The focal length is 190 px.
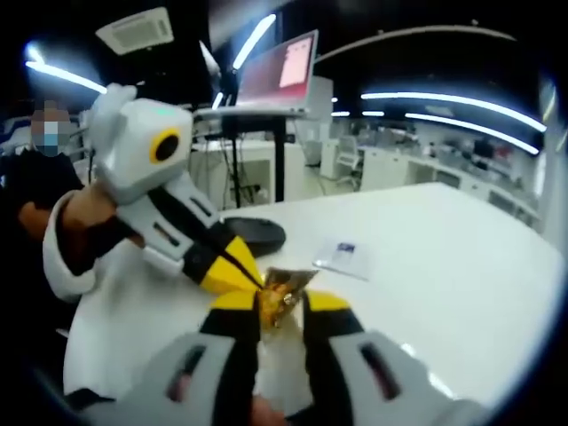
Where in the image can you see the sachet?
(281, 286)

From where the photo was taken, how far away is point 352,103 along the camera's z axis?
169.47 inches

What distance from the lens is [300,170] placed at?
1.879 meters

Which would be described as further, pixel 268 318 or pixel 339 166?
pixel 339 166

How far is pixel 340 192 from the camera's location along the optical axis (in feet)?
9.404

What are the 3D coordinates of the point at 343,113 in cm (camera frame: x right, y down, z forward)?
(170.9, -277.4, 455.6)

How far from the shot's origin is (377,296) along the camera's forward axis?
14.8cm

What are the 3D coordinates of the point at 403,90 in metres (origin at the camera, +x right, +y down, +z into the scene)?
(2.948, -2.935, 3.111)

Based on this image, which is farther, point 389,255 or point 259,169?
point 259,169

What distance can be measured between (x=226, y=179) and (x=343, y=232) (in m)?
1.532

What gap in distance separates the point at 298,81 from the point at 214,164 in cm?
135.4

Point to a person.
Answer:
(35, 181)

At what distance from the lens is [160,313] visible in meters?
0.120

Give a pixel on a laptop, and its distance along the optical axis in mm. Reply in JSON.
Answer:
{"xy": [276, 70], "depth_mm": 418}

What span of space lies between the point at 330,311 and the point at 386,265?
5.69 inches

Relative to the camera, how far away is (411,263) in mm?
187

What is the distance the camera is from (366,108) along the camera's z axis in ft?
13.827

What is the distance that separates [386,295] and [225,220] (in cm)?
19.7

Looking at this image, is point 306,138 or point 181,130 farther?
point 306,138

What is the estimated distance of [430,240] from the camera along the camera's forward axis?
0.231 metres
